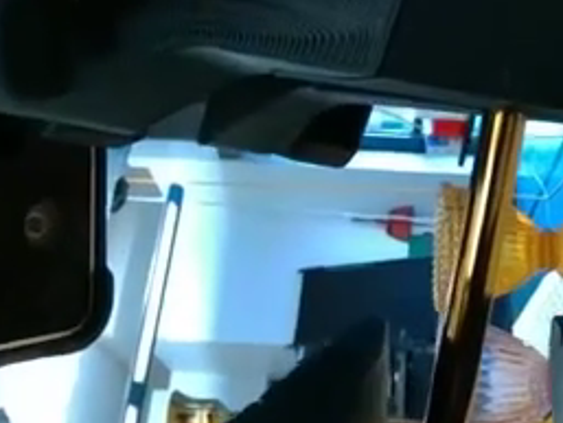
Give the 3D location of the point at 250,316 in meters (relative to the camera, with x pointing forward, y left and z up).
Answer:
(3.916, 0.150, -0.571)

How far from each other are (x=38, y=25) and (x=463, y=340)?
0.215 ft

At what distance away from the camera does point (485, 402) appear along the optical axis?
323 millimetres

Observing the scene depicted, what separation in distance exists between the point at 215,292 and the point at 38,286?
153.68 inches

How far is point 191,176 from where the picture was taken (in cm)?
420.5

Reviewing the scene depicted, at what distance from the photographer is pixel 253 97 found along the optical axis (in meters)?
0.115

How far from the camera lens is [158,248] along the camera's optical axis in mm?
3903

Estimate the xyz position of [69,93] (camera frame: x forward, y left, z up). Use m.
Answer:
(0.094, 0.026, 0.015)

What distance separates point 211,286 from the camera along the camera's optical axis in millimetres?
4015

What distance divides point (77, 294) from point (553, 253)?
283 mm

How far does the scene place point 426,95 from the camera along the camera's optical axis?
0.272 ft

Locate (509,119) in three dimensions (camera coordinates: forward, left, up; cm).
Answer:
(8.3, -2.7, 1.1)

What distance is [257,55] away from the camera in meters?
0.088

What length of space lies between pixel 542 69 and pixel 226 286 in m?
3.962

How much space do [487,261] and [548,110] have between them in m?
0.023

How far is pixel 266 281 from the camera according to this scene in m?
4.011

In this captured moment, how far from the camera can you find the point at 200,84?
10.2cm
